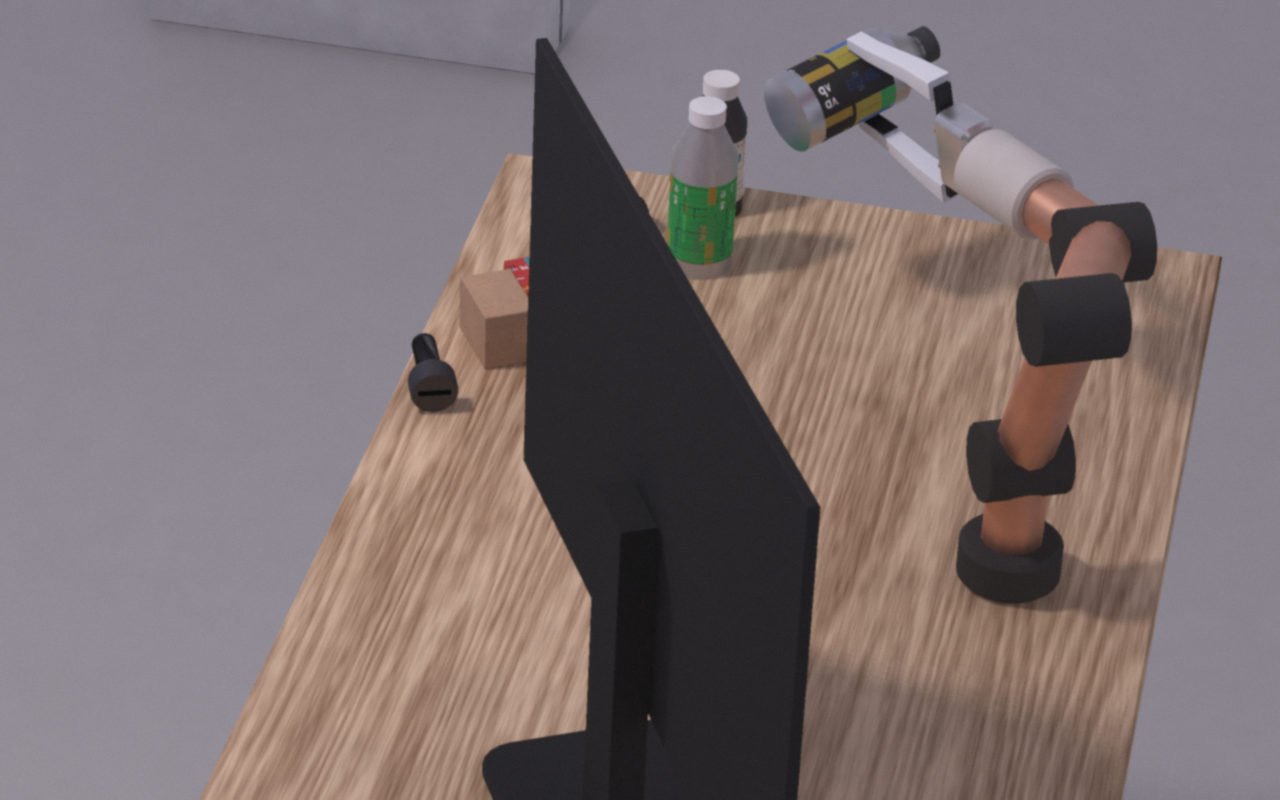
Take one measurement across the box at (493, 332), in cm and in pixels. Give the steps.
Physical span ≈ 7.9 cm
Edge pixels: (493, 272), (493, 367)
Span in pixels = 367 − 272 = 95 px
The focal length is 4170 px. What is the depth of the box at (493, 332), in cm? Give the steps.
Depth = focal length × physical span ÷ span in pixels = 4170 × 7.9 ÷ 95 = 346.8 cm
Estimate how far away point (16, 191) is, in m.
5.257
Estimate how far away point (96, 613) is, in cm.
453.8
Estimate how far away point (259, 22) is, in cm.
559.9
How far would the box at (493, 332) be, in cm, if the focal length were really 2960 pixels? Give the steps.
Depth = focal length × physical span ÷ span in pixels = 2960 × 7.9 ÷ 95 = 246.1 cm
